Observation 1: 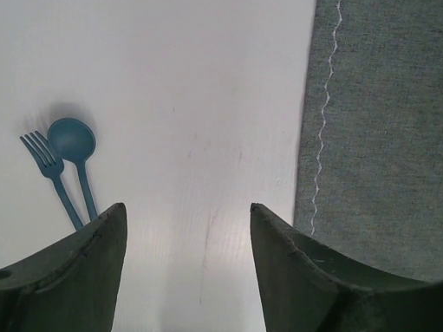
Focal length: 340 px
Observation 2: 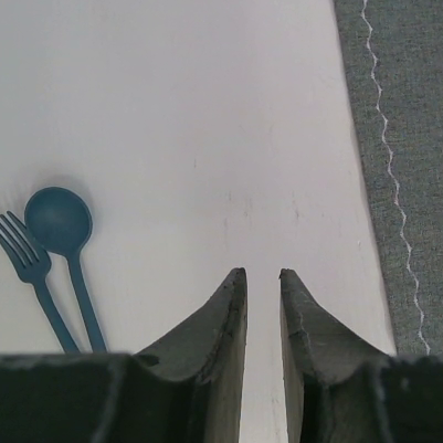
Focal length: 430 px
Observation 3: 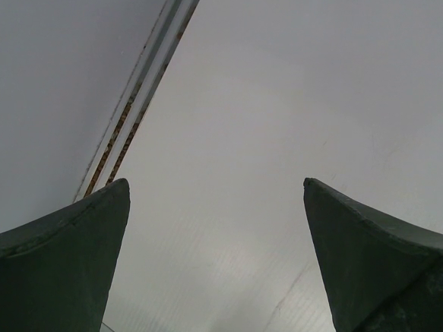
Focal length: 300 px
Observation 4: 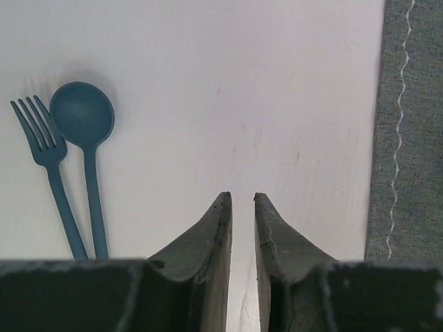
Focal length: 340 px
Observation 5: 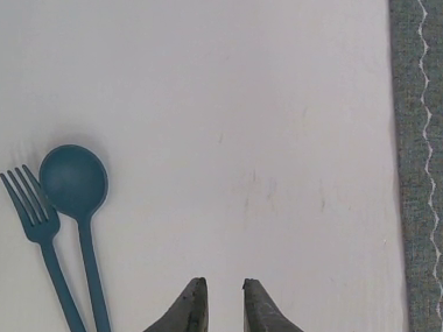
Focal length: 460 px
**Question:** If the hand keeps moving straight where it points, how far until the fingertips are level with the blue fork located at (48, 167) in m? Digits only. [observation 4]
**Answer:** 0.066

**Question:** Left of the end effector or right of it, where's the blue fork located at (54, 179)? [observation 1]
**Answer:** left

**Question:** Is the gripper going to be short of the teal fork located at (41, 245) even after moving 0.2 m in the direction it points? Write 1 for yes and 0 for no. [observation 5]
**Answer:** 0

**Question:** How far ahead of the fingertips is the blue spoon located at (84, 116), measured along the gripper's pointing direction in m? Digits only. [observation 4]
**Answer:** 0.089

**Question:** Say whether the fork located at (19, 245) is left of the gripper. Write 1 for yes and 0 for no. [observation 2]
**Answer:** 1

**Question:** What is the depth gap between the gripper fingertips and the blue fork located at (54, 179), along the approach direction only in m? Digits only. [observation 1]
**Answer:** 0.119

